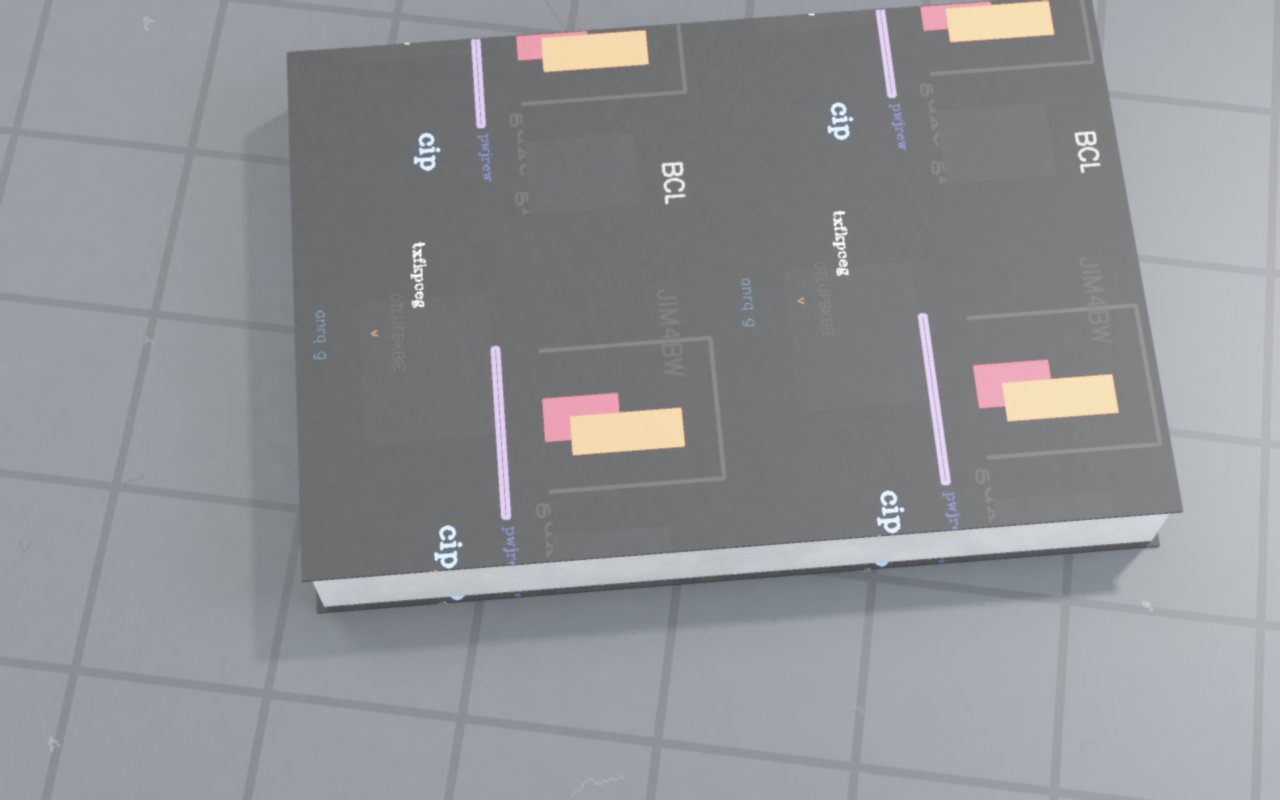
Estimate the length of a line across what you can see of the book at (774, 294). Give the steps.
Actual size: about 22.1 cm
Opposite edges: (295, 333), (1139, 266)
Size in the image = sqrt((1139 - 295)^2 + (333 - 266)^2) = 847 px
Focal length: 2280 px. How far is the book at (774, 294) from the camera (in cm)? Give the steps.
Depth = focal length * actual size / size in the image = 2280 * 22.1 / 847 = 59.5 cm
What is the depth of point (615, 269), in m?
0.60
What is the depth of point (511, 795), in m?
0.57
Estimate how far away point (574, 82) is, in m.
0.62
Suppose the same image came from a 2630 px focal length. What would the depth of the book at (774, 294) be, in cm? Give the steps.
Depth = focal length * actual size / size in the image = 2630 * 22.1 / 847 = 68.6 cm
